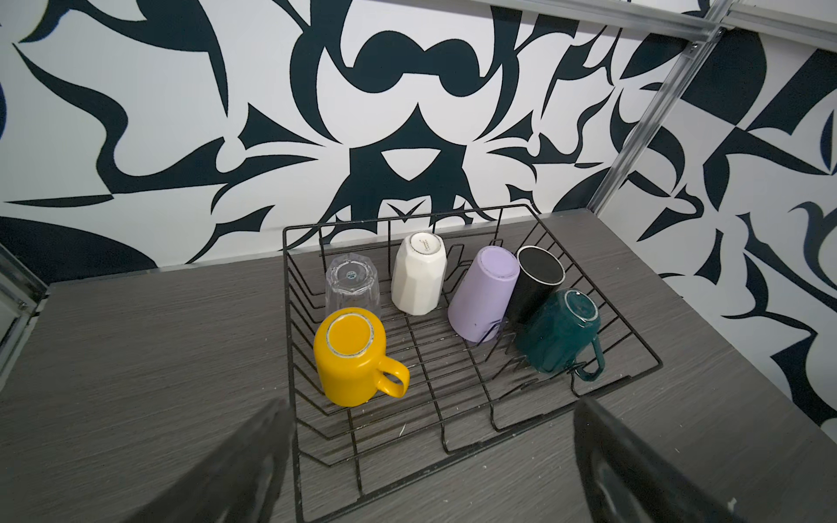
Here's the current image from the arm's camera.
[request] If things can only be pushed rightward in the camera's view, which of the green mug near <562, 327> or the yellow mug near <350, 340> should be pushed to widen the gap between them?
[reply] The green mug
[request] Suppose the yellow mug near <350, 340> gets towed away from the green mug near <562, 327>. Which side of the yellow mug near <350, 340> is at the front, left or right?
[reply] Left
